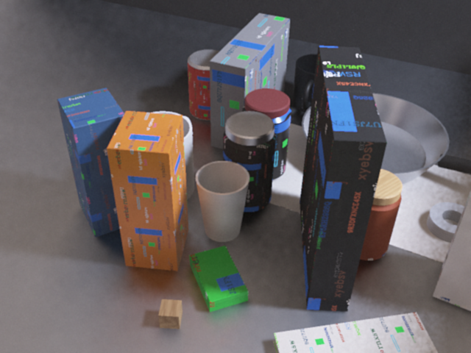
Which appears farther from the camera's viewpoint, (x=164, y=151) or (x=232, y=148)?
(x=232, y=148)

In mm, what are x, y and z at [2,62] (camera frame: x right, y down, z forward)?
(-498, -245, 1167)

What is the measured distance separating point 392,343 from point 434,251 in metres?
0.187

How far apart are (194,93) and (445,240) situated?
1.588 feet

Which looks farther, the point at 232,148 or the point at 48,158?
the point at 48,158

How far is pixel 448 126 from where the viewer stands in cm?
100.0

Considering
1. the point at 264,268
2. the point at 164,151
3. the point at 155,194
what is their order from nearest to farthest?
the point at 164,151 → the point at 155,194 → the point at 264,268

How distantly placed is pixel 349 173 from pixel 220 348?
257 millimetres

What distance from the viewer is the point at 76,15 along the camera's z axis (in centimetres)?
136.9

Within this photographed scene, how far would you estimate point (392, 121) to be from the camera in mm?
991

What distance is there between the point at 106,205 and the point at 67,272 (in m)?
0.101

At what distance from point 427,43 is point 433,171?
389mm

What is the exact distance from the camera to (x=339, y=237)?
23.32 inches

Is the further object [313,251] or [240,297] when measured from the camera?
[240,297]

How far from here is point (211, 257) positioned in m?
0.714

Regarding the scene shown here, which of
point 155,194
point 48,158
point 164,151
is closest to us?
point 164,151

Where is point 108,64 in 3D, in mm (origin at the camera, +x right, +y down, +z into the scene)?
(-272, -240, 1167)

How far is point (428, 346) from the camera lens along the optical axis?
2.028 feet

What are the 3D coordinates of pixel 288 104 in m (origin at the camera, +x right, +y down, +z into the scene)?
(0.078, -0.106, 0.799)

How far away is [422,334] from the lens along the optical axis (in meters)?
0.630

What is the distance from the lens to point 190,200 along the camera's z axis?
2.724 ft

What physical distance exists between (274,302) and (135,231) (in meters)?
0.195

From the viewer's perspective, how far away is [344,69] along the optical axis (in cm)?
62.1
